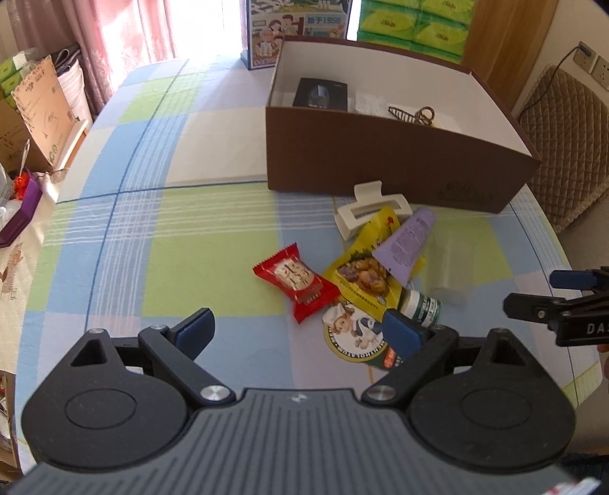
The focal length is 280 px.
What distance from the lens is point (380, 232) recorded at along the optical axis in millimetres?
295

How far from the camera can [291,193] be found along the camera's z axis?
0.35 m

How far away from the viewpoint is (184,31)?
106.6cm

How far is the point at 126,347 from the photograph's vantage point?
0.265 ft

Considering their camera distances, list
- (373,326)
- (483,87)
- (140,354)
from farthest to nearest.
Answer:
(483,87)
(373,326)
(140,354)

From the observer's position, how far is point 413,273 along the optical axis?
293 mm

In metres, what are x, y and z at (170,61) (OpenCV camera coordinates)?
(-0.328, -0.463, 0.558)

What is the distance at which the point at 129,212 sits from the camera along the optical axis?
32.1cm

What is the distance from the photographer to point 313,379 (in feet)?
0.77

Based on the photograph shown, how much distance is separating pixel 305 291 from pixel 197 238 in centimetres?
14.2

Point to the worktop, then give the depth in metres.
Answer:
[190,266], 0.289 metres

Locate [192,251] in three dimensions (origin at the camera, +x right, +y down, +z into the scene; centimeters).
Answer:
(-11.9, 0.9, 29.9)

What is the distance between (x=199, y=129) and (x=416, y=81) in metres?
0.39

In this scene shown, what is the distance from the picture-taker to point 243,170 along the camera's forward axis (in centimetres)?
36.6

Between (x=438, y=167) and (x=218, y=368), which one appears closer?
(x=218, y=368)

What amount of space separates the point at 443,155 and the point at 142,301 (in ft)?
1.19

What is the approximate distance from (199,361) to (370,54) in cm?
50.1

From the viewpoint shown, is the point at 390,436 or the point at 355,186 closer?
the point at 390,436
